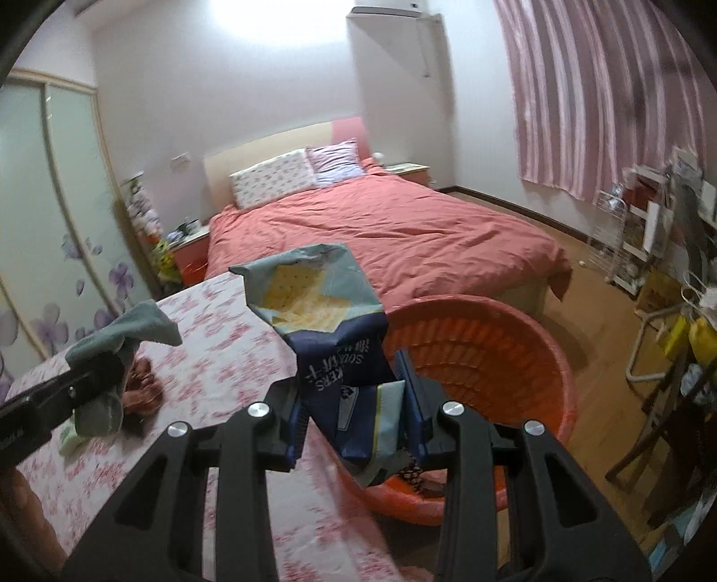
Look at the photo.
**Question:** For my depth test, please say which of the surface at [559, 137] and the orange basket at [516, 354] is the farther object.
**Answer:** The surface at [559, 137]

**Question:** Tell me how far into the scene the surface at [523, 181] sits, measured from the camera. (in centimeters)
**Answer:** Roughly 212.6 cm

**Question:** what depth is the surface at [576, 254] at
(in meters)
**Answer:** Roughly 1.592 m

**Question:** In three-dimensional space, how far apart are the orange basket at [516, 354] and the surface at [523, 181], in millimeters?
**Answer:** Roughly 2542 mm

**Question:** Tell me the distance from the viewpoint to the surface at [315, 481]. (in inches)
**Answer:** Roughly 7.4 in

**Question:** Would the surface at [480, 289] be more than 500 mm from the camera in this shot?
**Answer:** Yes

